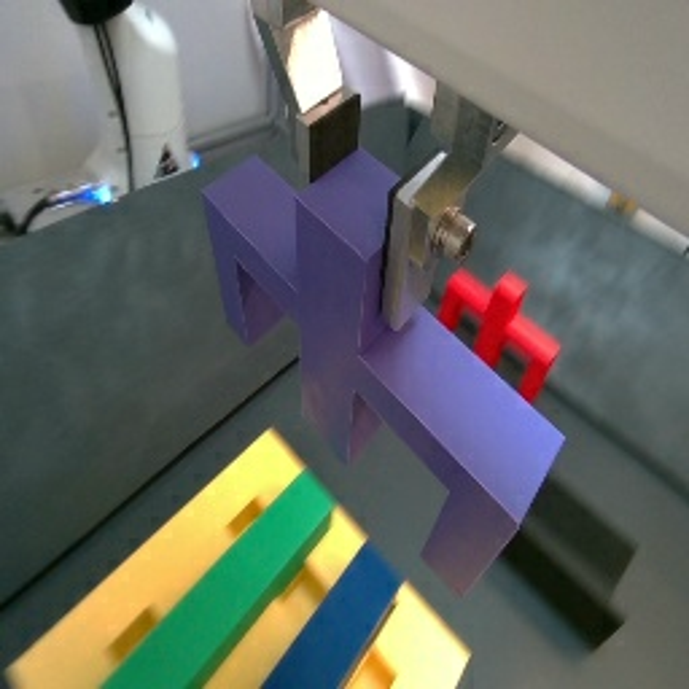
- Locate any fixture with one point.
- 240,588
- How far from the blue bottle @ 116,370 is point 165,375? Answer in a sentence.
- This image doesn't seem to have a blue bottle in it.
